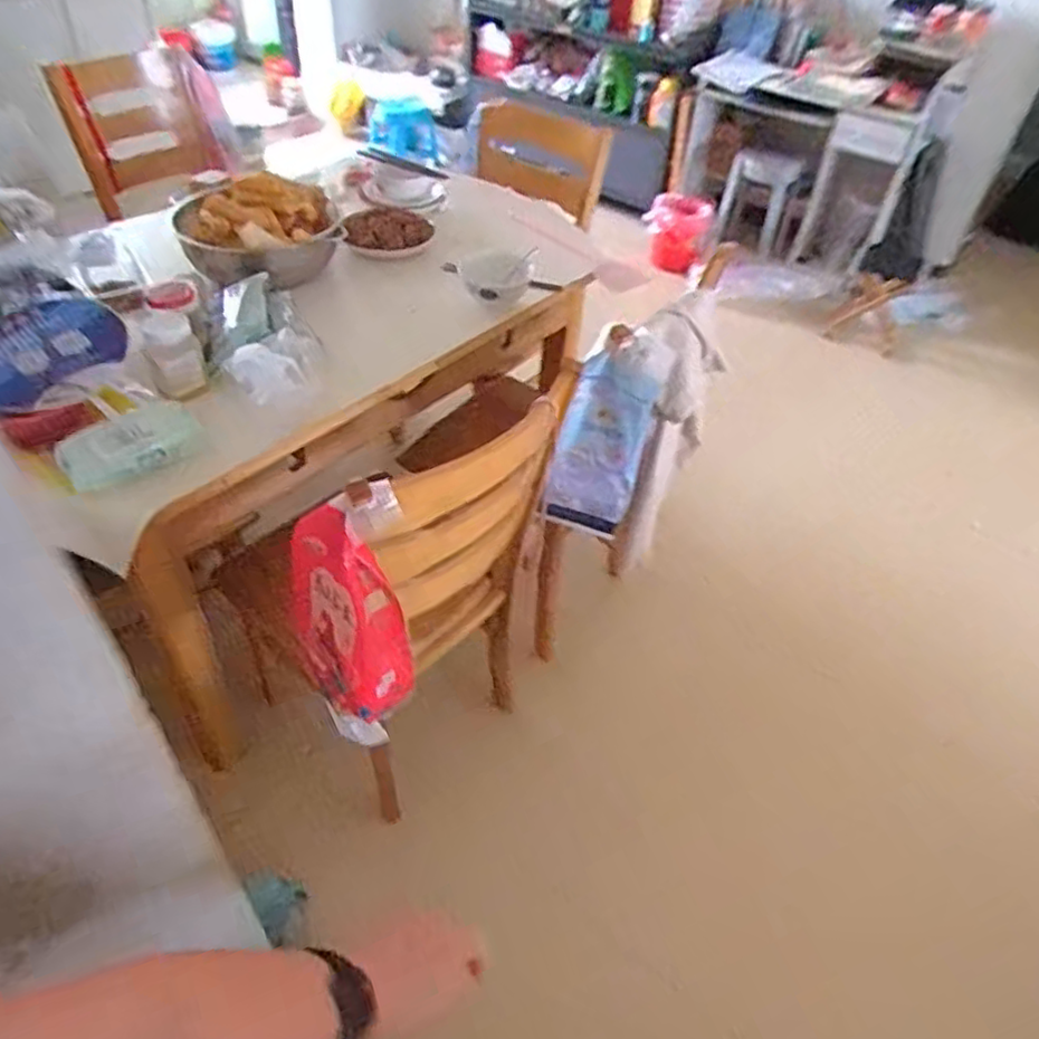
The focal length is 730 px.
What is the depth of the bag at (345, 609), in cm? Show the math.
Endpoints: (309, 512), (386, 742)
Actual span ≈ 30.5 cm
Span in the image = sqrt((386 - 309)^2 + (742 - 512)^2) = 243 px
Distance from the camera = focal length * actual span / span in the image = 730 * 30.5 / 243 = 91.6 cm
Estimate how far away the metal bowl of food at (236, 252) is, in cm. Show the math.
Endpoints: (174, 232), (342, 232)
Actual span ≈ 30.8 cm
Span in the image = 342 - 174 = 168 px
Distance from the camera = focal length * actual span / span in the image = 730 * 30.8 / 168 = 133.8 cm
